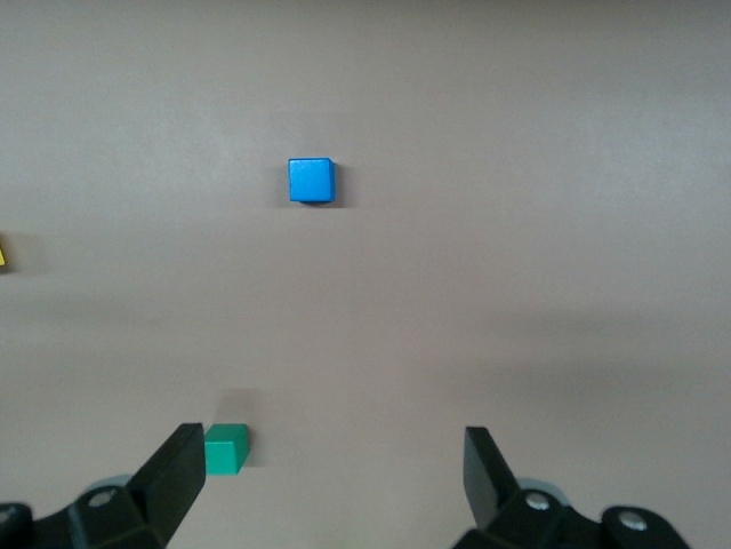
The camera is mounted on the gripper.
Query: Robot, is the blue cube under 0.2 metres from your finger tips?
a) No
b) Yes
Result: a
